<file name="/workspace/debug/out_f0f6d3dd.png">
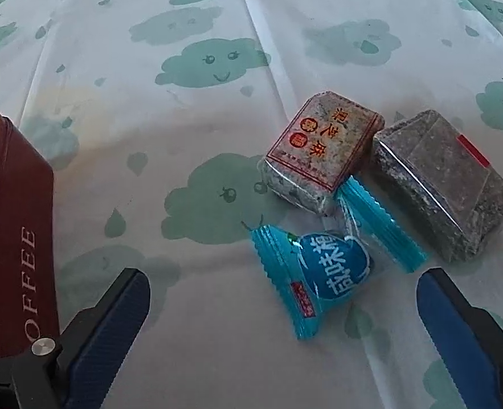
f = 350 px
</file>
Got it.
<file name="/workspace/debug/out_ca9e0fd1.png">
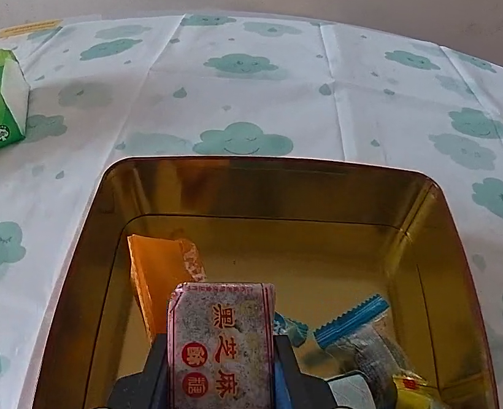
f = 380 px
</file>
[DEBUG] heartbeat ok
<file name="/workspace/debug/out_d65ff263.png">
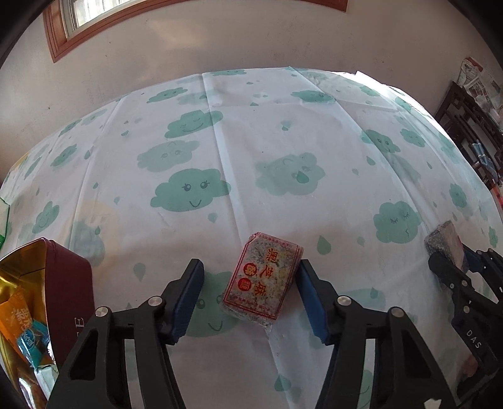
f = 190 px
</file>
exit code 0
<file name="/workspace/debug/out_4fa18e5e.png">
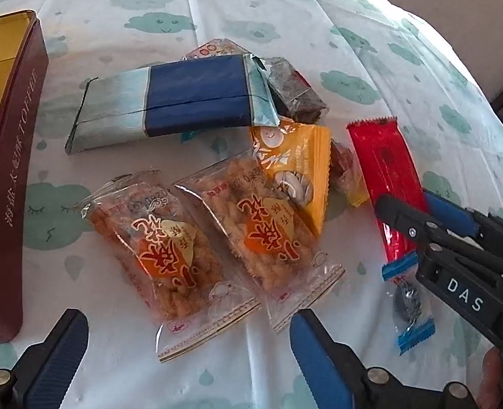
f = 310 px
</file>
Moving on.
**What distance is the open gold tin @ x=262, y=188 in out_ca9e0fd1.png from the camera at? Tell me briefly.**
Estimated at 7.9 in.

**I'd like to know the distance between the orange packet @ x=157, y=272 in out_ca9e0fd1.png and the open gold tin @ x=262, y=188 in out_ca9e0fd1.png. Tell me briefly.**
~3.1 in

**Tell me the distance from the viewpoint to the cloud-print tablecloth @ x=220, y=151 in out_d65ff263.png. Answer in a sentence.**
The camera is 7.0 in from the cloud-print tablecloth @ x=220, y=151 in out_d65ff263.png.

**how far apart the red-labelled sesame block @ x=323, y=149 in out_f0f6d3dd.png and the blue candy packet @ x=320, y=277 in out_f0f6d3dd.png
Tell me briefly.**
Just about 2.0 in.

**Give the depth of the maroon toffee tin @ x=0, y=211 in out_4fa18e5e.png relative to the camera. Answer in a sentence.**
That's 4.4 in.

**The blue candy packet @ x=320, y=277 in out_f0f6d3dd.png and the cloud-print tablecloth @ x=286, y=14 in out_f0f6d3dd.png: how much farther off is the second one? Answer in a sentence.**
The cloud-print tablecloth @ x=286, y=14 in out_f0f6d3dd.png is farther by 3.9 in.

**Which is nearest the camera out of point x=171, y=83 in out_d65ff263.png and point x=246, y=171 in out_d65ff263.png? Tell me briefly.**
Point x=246, y=171 in out_d65ff263.png.

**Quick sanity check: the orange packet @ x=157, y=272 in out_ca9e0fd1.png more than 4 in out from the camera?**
Yes

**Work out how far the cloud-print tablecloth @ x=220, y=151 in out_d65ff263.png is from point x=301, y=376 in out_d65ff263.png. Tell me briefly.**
Around 7.7 in.

